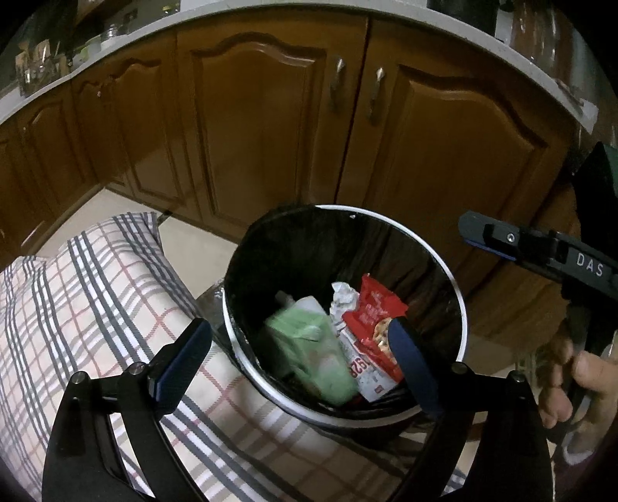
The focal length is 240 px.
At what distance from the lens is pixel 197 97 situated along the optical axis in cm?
46.6

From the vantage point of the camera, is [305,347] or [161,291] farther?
[305,347]

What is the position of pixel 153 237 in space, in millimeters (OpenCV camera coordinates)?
(-199, -24, 285)

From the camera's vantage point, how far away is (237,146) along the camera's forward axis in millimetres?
539

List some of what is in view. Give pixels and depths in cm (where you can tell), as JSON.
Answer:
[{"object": "floor", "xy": [189, 246], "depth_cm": 85.1}, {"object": "round trash bin", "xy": [459, 306], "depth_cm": 17.1}, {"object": "green milk carton", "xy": [313, 351], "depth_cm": 20.5}, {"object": "pale countertop", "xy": [116, 43]}, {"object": "red snack wrapper", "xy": [370, 319], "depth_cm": 22.0}]

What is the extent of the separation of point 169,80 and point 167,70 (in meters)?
0.032

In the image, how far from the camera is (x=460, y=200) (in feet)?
1.333

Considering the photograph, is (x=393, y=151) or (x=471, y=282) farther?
(x=471, y=282)

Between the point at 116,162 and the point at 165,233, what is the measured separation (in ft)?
1.469

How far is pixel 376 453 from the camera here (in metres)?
0.112

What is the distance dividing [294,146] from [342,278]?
331 mm

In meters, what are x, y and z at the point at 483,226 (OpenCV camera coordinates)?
(0.114, -0.017, 0.114)

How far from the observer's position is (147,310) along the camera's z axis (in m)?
0.164

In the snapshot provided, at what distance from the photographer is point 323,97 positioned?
1.248 feet

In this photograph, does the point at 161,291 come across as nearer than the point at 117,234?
Yes

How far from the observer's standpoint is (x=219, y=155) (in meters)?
0.583

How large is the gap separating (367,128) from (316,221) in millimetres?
284

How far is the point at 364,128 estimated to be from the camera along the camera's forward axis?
1.304 ft
